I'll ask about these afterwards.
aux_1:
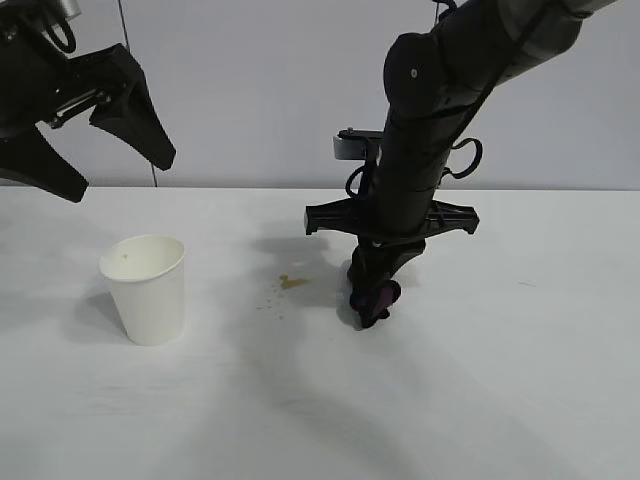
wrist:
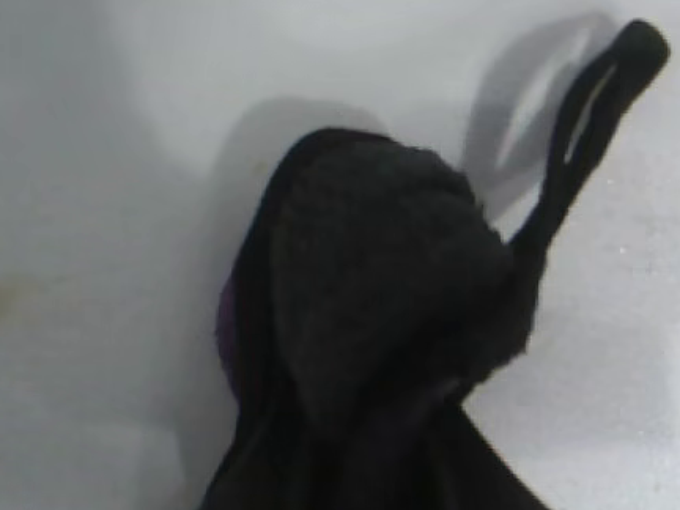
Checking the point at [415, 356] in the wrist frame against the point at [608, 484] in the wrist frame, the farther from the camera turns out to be the point at [608, 484] in the wrist frame.
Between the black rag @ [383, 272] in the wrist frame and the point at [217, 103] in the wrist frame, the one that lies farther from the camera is the point at [217, 103] in the wrist frame.
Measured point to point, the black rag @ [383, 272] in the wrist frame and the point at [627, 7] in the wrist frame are 63 mm apart.
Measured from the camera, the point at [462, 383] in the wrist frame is 110 mm away.
